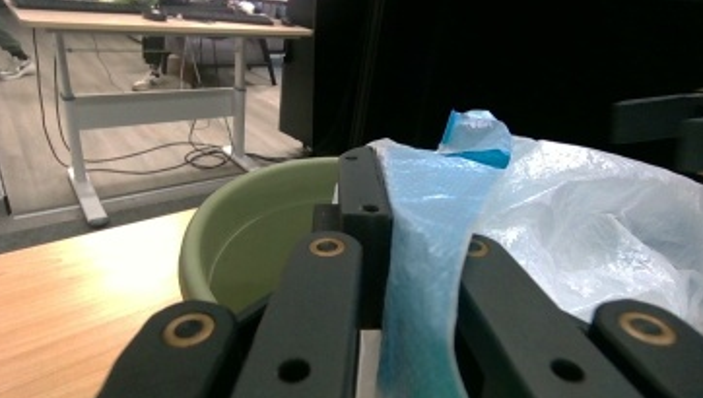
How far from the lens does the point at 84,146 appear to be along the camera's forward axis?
212.6 centimetres

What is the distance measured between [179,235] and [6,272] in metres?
0.176

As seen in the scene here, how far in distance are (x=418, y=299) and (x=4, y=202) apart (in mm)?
1921

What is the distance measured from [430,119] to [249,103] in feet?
6.459

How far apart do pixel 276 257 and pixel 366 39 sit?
1486 mm

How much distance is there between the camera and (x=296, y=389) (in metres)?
0.048

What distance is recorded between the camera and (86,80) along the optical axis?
3078 mm

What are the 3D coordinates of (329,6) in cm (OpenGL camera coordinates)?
(-8.9, 76.3, -166.3)

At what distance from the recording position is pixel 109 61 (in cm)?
368.4

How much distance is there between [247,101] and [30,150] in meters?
1.506

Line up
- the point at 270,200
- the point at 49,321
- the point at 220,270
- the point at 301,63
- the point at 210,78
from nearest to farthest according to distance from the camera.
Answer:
the point at 220,270 → the point at 270,200 → the point at 49,321 → the point at 301,63 → the point at 210,78

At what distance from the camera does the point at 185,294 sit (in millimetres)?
173

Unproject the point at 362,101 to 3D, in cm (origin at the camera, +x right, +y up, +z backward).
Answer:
(4.3, 38.9, -169.0)

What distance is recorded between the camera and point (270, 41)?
3.804m

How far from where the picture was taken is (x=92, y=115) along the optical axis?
1691 millimetres

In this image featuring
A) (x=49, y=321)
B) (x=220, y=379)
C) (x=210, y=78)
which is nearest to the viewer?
(x=220, y=379)

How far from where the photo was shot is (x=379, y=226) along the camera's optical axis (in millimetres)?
85

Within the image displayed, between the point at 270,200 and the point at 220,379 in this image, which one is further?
the point at 270,200

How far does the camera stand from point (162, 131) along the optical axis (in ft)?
8.058

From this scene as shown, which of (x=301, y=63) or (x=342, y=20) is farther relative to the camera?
(x=301, y=63)

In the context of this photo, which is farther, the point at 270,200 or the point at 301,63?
the point at 301,63

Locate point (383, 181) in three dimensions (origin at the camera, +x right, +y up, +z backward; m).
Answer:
(0.008, 0.004, -0.103)

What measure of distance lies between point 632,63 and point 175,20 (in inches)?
56.13
